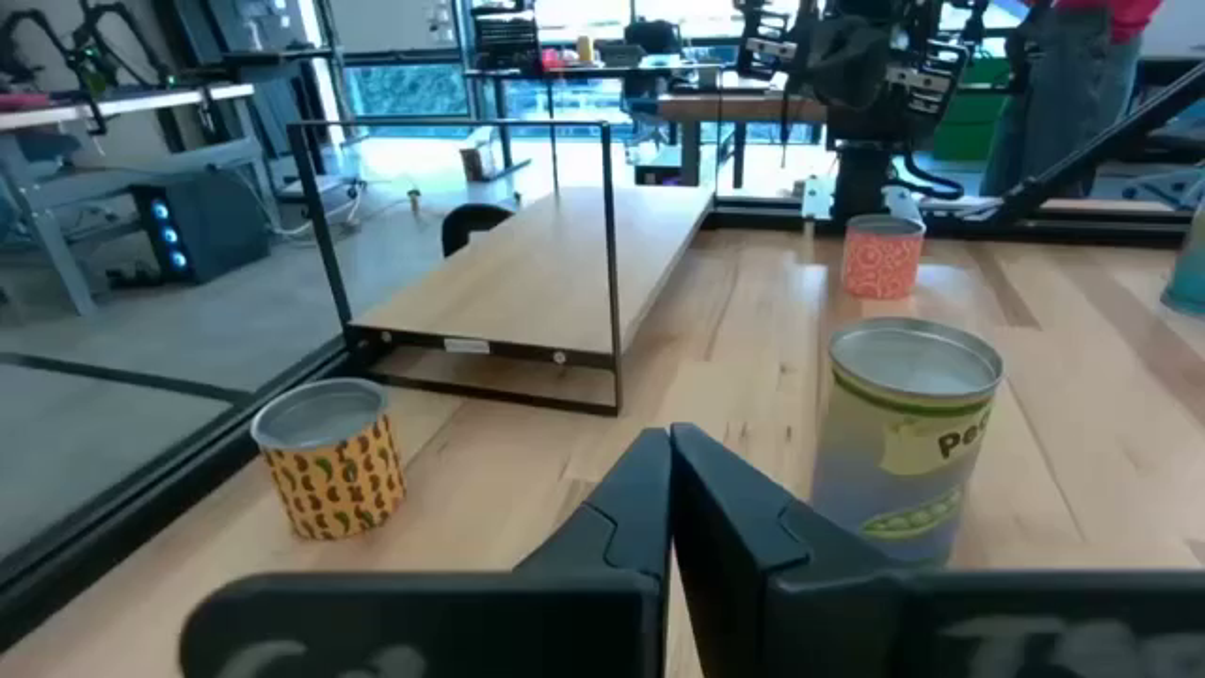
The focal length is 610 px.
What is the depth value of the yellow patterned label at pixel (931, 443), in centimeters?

Approximately 22.6 centimeters.

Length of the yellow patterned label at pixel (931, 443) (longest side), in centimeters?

It's 3.6 centimeters long.

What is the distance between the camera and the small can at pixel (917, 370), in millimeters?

I'd estimate 235 millimeters.

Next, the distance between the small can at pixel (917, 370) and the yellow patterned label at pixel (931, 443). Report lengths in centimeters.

Roughly 2.8 centimeters.

